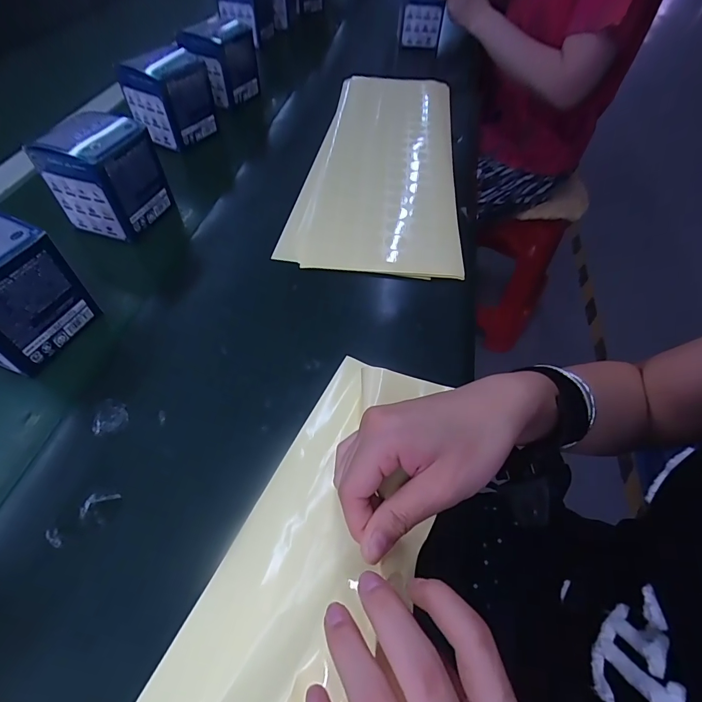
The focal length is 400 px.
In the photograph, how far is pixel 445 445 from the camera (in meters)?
0.195

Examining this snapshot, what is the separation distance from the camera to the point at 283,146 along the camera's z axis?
2.242 feet

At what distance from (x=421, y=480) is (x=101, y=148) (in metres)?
0.410

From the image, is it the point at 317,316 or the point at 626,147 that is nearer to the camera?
the point at 626,147

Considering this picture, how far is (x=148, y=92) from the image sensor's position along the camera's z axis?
0.493 m

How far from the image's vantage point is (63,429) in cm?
29.8

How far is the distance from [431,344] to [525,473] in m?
1.128

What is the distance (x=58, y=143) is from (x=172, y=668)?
0.434 metres

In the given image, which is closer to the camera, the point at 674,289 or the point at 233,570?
the point at 233,570

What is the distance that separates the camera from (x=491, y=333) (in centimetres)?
136.4

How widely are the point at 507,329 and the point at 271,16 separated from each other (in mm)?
1078

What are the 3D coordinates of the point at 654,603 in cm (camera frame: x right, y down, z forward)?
(16.4, 13.6, 21.4)

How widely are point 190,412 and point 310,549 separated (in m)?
0.136

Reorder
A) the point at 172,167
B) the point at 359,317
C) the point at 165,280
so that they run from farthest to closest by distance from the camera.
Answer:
the point at 359,317, the point at 172,167, the point at 165,280

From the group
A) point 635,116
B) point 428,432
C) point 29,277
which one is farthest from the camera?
point 635,116

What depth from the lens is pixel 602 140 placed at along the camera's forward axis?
3.064ft

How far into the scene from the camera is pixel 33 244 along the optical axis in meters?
0.298

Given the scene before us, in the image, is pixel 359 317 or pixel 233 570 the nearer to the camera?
pixel 233 570

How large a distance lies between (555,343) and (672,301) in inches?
15.11

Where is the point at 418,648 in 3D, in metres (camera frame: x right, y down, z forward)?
(0.024, 0.104, 0.138)

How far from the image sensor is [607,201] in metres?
1.082

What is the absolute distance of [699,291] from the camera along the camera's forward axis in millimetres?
1317

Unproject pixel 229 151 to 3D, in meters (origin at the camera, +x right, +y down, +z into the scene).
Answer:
(-0.191, -0.314, 0.624)
